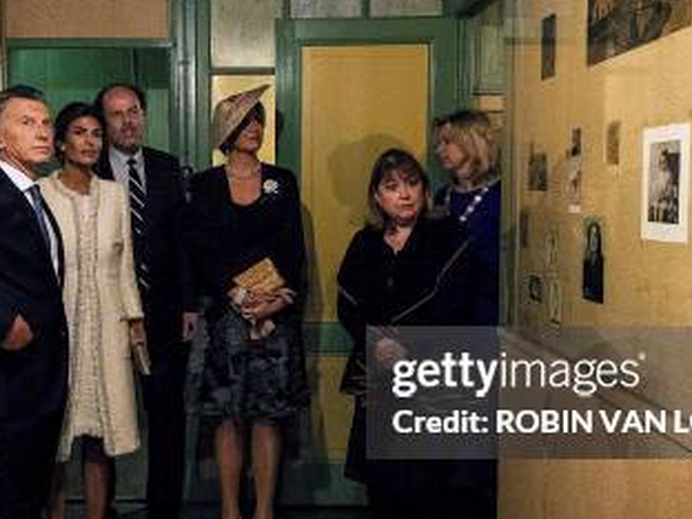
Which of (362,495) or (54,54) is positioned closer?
(362,495)

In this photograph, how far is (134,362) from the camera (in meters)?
3.16

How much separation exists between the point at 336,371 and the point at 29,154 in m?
1.99

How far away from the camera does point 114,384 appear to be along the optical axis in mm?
2723

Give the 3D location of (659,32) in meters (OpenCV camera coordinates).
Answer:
(0.61, -0.45, 1.84)

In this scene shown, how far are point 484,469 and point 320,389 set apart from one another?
100cm

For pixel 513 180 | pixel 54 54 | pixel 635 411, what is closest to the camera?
pixel 635 411

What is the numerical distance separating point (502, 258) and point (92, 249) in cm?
132

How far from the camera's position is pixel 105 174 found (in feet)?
10.1

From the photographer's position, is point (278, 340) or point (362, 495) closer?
point (278, 340)

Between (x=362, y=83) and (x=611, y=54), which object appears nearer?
(x=611, y=54)

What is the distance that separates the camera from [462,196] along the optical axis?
3196mm

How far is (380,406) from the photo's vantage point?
3.10m

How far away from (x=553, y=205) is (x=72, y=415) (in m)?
1.53

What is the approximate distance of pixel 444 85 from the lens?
3.81 m

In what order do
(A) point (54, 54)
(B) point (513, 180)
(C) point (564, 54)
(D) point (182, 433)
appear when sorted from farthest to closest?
1. (A) point (54, 54)
2. (D) point (182, 433)
3. (B) point (513, 180)
4. (C) point (564, 54)

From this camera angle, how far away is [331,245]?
3900mm

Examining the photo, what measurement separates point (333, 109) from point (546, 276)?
156 centimetres

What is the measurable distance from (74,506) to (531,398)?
2265 mm

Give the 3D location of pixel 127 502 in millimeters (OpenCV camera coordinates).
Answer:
(-966, 1074, 3894)

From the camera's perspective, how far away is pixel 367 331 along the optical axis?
301 centimetres

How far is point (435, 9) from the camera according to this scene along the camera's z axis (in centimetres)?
402

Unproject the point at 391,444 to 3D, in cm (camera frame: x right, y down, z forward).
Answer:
(15, 62, 307)
